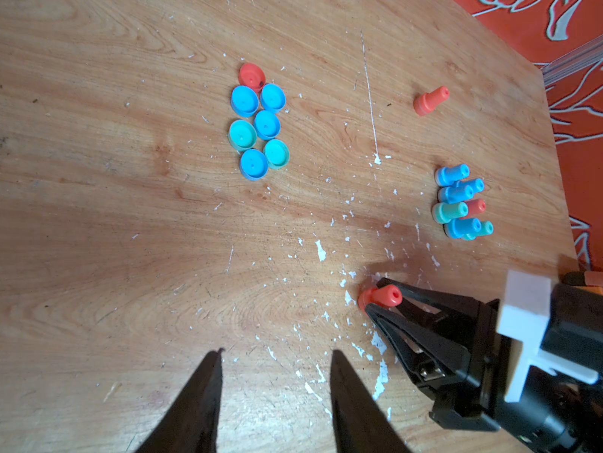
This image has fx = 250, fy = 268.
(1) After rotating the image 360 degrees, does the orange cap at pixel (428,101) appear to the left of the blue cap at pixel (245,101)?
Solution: no
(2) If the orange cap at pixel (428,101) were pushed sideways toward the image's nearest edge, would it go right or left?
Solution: right
